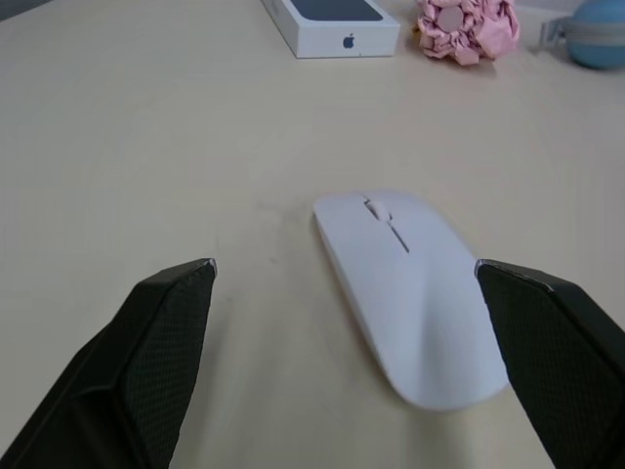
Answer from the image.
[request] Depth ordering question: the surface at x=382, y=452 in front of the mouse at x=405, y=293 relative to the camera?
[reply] yes
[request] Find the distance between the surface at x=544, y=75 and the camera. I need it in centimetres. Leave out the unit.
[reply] 37.0
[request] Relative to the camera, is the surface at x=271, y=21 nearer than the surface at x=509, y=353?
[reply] no
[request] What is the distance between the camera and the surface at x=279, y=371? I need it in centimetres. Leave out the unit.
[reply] 12.6
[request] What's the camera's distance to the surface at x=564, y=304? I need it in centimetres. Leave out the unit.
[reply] 6.8
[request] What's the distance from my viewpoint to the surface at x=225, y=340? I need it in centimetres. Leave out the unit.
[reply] 13.3
